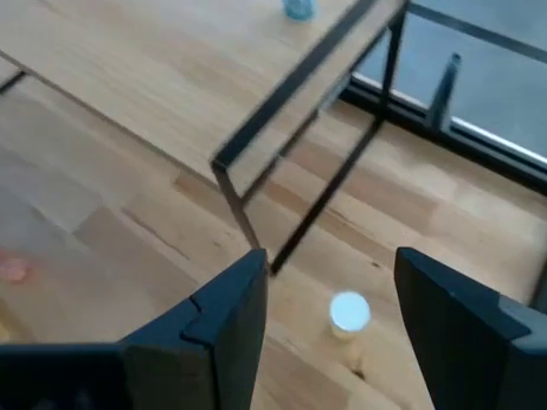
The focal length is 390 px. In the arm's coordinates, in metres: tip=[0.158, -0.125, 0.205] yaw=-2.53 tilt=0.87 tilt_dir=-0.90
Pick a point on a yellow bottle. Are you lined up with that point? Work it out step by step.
Yellow bottle: pixel (349, 318)
Where the gripper would land if it went straight down: (334, 358)
Offset right in the picture ≈ 0.010 m
Offset up in the picture ≈ 0.018 m
Picture right, in the arm's axes = (cos(yaw), sin(yaw)) = (cos(-2.53), sin(-2.53)) = (-0.819, -0.574)
Picture up, in the arm's axes = (-sin(yaw), cos(yaw)) = (0.574, -0.819)
Move = offset right × picture right + offset up × picture up = 0.010 × (-0.819, -0.574) + 0.018 × (0.574, -0.819) = (0.002, -0.020) m
New position = tip + move = (0.158, -0.125) + (0.002, -0.020) = (0.160, -0.145) m
Distance to move = √(0.002² + (-0.020)²) = 0.02010 m
Lined up (within 0.02 m)? 0.02010 ≥ 0.02, so no
